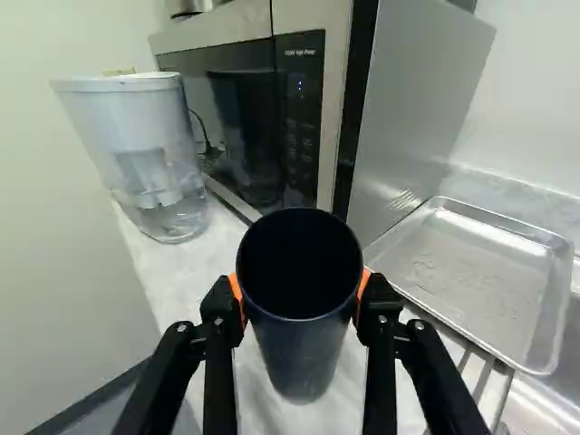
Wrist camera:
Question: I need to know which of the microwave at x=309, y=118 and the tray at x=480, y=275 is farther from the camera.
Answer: Farther: the tray

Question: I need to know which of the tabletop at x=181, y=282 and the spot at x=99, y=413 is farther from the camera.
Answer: Farther: the spot at x=99, y=413

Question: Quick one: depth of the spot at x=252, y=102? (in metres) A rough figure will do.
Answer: Maybe 0.26 m.

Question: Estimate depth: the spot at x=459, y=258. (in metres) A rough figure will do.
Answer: 0.36 m.

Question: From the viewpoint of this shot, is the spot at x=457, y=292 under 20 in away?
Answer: Yes

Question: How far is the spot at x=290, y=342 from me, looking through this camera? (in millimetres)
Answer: Close to 113 mm.

